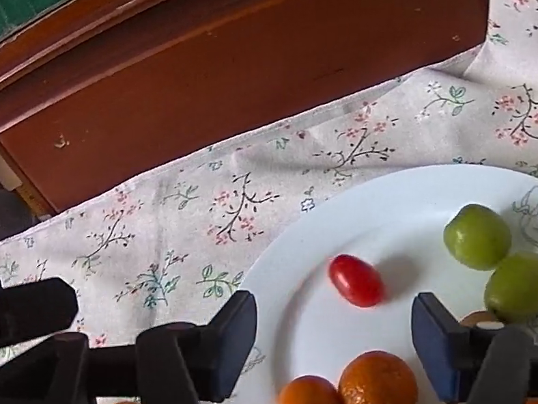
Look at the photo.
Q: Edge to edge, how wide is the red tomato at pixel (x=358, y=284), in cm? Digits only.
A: 2.1
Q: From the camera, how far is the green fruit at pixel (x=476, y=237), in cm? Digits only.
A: 23.3
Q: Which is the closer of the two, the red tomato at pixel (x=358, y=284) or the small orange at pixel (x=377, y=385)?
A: small orange
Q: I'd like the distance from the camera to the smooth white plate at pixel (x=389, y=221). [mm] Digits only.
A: 284
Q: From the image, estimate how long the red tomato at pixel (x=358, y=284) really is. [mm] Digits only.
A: 31
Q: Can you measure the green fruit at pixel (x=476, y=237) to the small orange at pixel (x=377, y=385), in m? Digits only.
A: 0.086
